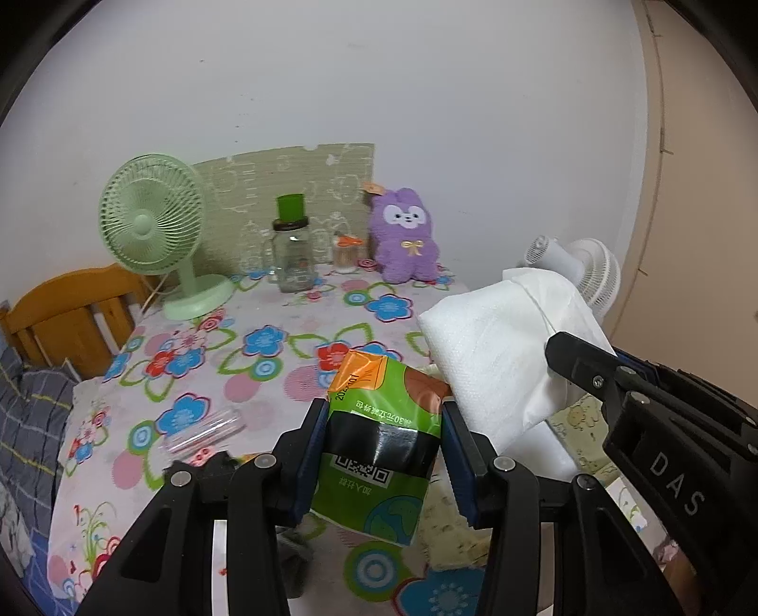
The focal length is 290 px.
Query: Subtracting the camera distance of the green desk fan from that of the purple plush bunny, is the result positive or negative?
Result: Positive.
Query: If a robot misplaced the green desk fan onto the purple plush bunny's location, which direction in the image fixes it, right or left?
Result: Left.
Query: Which side of the green desk fan do I nudge, right or left, so it ends up closer to the middle of the image?
Result: Left.
Query: First claim: the green desk fan is nearer the camera than the purple plush bunny. Second claim: the purple plush bunny is nearer the camera than the green desk fan. Which is true, the second claim or the first claim?
Result: The first claim.
